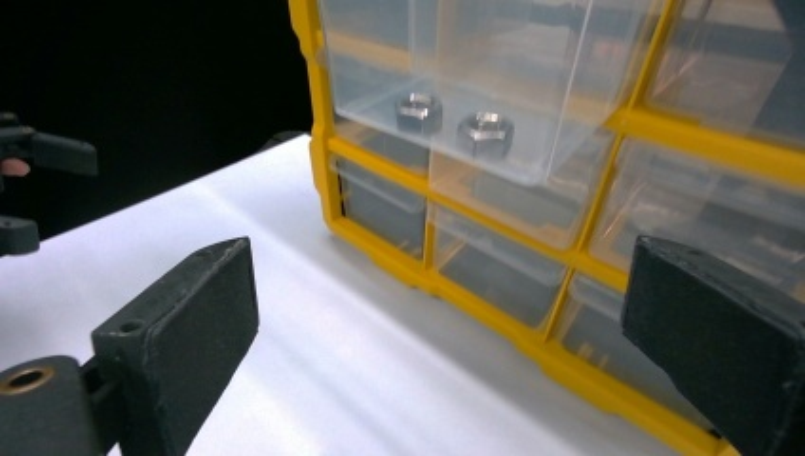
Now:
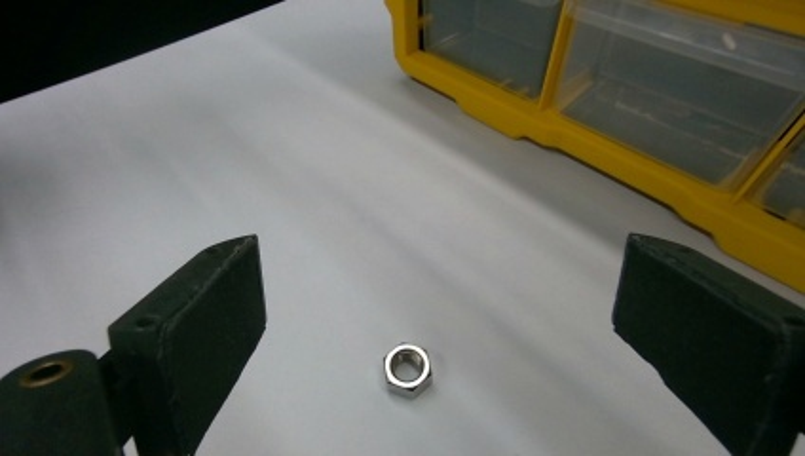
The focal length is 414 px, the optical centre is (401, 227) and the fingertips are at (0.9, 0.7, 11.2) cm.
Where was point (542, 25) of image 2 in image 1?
[416, 221]
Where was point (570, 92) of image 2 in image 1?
[443, 257]
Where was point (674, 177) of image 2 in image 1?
[510, 322]
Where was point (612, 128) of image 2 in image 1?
[471, 285]
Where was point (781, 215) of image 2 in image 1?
[573, 351]
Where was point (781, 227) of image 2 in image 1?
[573, 359]
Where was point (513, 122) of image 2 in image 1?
[407, 276]
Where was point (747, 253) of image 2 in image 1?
[558, 377]
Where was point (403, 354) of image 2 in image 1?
out of view
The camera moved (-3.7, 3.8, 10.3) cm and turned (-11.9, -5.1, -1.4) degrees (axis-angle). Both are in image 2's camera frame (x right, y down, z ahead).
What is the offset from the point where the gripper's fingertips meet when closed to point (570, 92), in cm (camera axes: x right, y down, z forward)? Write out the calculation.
Same point in image 1: (443, 257)
Lens distortion: small
Corrected for the turn = (443, 257) rotated by (11.9, 5.1, 1.4) degrees = (481, 172)
Shift in x = 481 − 570 = -89 px
Pixels from centre = 481 − 401 = 80 px
Depth = (focal length × move right − pixels from centre × move ahead) / shift = (414 × (-3.7) − 80 × 10.3) / (-89) = (-1531.8 − 824) / (-89) = -2355.8 / (-89) = 26.5 cm
Right of the camera ≈ 10.9 cm
Down from the camera ≈ -8.7 cm
From the fingertips = (right, down, depth) − fingertips = (10.9, -8.7, 26.5) − (0.9, 0.7, 11.2) = (10.0, -9.4, 15.3) cm
Between the fingers? no
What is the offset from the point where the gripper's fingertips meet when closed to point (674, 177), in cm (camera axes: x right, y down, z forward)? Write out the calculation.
Same point in image 1: (510, 322)
Lens distortion: small
Corrected for the turn = (510, 322) rotated by (11.9, 5.1, 1.4) degrees = (546, 239)
Shift in x = 546 − 674 = -128 px
Pixels from centre = 546 − 401 = 145 px
Depth = (focal length × move right − pixels from centre × move ahead) / shift = (414 × (-3.7) − 145 × 10.3) / (-128) = (-1531.8 − 1493.5) / (-128) = -3025.3 / (-128) = 23.6 cm
Right of the camera ≈ 15.8 cm
Down from the camera ≈ -2.9 cm
From the fingertips = (right, down, depth) − fingertips = (15.8, -2.9, 23.6) − (0.9, 0.7, 11.2) = (14.9, -3.6, 12.4) cm
Between the fingers? no
